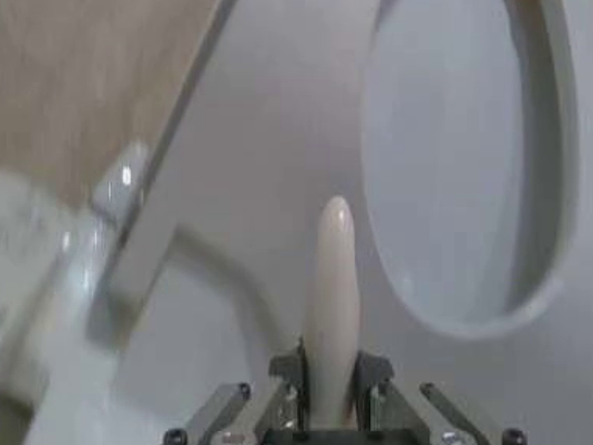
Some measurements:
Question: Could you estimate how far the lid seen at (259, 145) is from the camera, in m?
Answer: 0.315 meters

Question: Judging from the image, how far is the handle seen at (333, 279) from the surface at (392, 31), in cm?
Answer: 27.4 centimeters

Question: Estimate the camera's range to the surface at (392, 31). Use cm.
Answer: 42.1 centimeters

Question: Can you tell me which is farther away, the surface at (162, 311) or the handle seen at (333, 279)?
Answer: the surface at (162, 311)

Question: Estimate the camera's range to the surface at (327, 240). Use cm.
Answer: 19.7 centimeters

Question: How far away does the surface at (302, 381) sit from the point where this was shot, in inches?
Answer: 7.4 inches

